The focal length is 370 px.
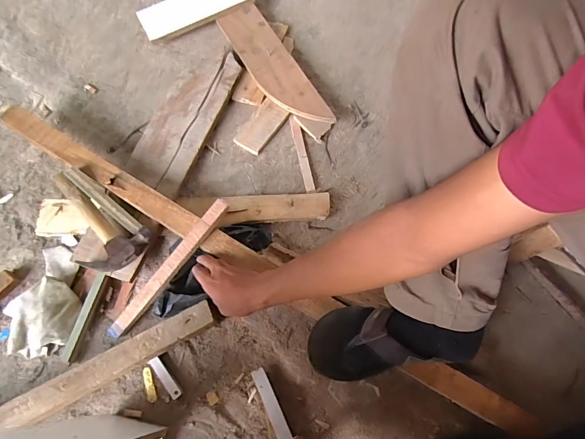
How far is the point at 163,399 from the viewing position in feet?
2.08

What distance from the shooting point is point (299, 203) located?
715 millimetres

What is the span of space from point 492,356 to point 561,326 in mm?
153

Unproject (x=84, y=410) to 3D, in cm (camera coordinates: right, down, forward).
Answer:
(-35.2, 32.4, 62.9)

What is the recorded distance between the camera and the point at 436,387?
0.55 m

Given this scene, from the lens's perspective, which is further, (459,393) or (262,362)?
(262,362)

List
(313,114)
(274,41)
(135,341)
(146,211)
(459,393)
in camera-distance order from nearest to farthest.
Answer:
(459,393), (135,341), (146,211), (313,114), (274,41)

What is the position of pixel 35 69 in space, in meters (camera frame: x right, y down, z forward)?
(-0.586, -0.342, 0.890)

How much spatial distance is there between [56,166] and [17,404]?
1.517 ft

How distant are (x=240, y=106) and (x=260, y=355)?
528 millimetres

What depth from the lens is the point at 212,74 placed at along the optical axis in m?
0.83

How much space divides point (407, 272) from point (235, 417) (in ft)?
1.43

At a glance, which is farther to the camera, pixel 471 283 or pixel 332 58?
pixel 332 58

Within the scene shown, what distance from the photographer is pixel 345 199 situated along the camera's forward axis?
73.9 centimetres

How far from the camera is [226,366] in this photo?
65.0cm

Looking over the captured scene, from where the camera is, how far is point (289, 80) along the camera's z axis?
2.676ft

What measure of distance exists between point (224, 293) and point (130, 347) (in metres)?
0.20

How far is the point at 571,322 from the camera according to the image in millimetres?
633

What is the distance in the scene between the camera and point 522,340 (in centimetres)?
63.0

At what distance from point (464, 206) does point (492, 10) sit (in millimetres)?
142

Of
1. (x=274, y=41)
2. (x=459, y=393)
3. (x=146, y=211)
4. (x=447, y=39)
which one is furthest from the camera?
(x=274, y=41)

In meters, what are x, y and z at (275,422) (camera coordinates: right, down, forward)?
(-0.027, 0.341, 0.603)

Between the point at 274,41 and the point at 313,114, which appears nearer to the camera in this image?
the point at 313,114
